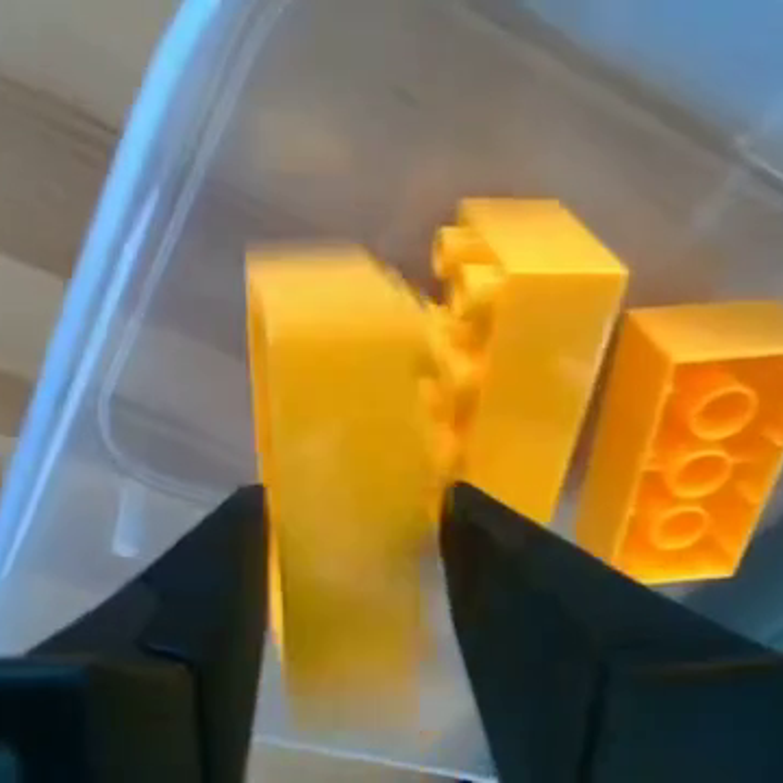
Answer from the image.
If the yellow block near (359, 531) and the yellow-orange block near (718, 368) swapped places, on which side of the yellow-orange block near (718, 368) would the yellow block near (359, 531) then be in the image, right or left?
right

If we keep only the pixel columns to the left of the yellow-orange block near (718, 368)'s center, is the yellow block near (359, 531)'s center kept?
yes

